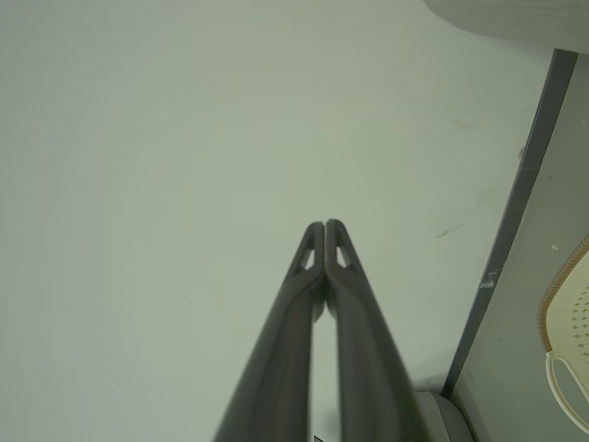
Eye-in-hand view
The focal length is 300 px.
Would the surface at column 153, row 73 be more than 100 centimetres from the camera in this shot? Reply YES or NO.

NO

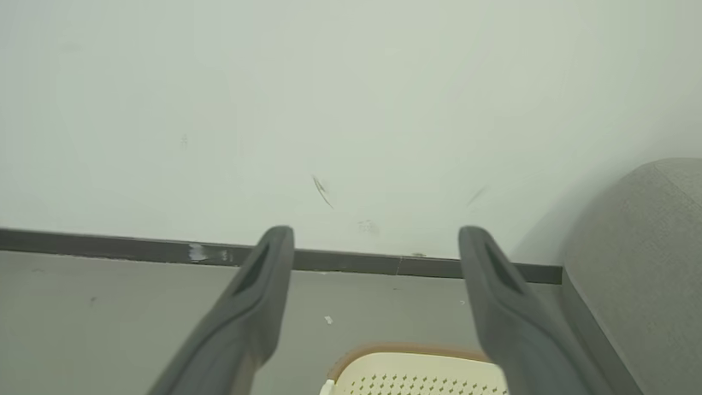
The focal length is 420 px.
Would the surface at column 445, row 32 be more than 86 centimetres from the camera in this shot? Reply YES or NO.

NO

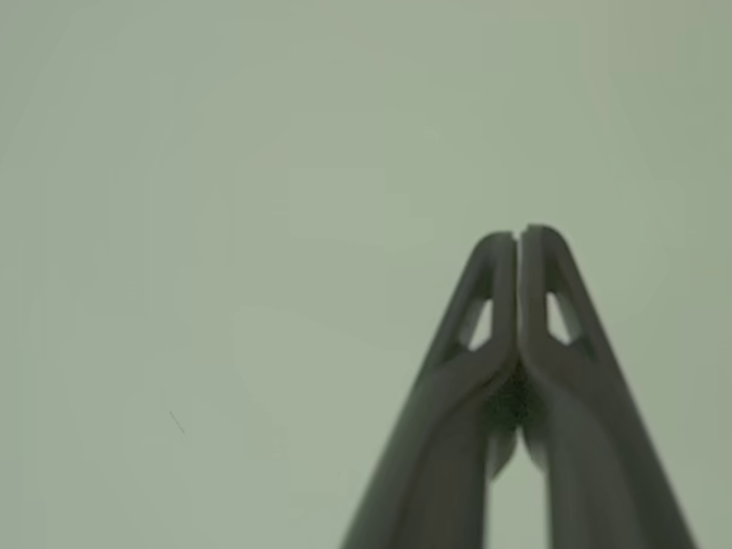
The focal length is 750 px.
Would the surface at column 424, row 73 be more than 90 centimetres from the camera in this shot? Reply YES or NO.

NO

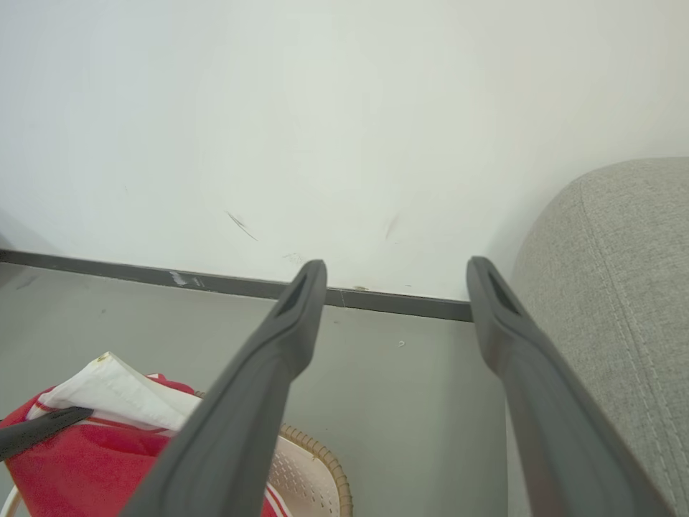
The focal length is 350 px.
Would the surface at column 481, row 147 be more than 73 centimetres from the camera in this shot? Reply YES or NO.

NO

